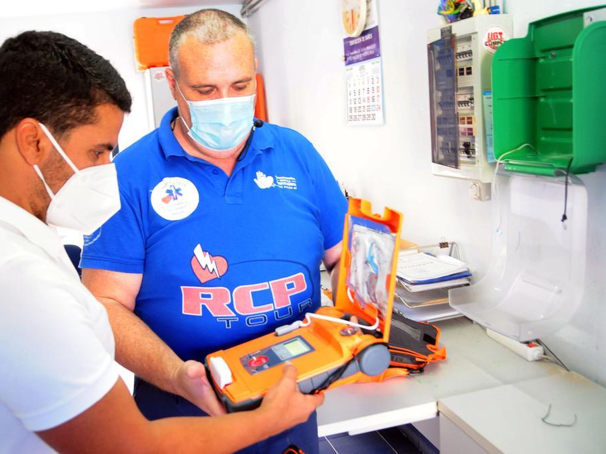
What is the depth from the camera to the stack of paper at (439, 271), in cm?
196.7
